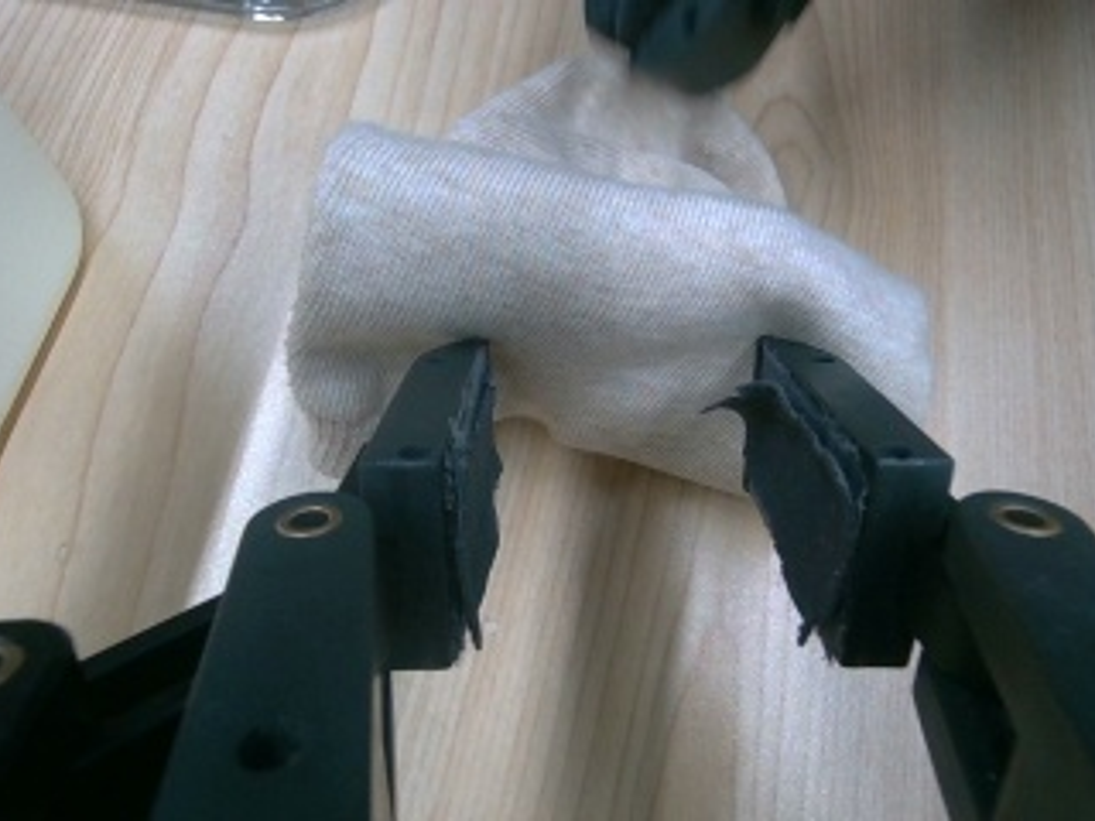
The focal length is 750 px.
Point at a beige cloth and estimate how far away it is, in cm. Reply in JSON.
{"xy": [617, 299], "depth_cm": 8.5}
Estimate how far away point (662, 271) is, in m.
0.084
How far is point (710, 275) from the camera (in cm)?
8.5
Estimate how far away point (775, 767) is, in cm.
11.9
